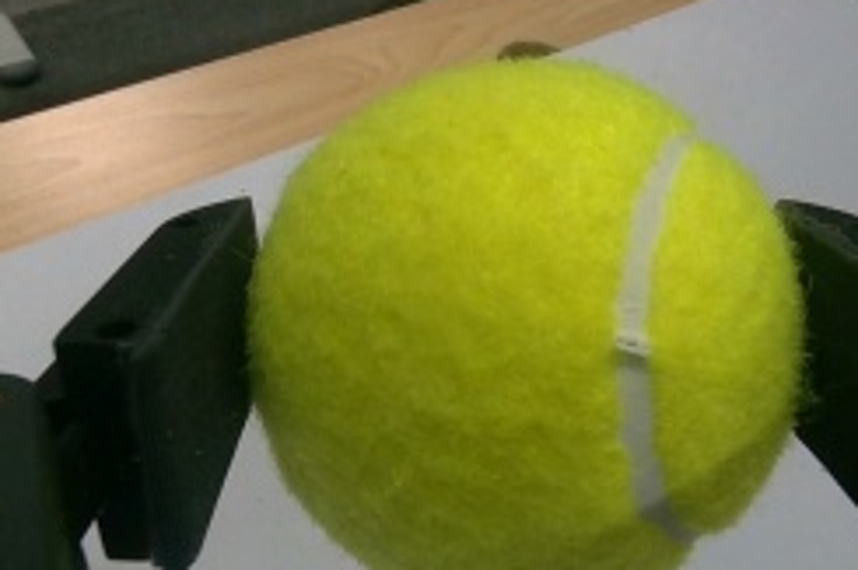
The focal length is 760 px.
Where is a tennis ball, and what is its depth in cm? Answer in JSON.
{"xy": [520, 326], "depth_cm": 7.7}
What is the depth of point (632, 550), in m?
0.085
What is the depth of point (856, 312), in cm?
9.0
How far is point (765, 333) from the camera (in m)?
0.085
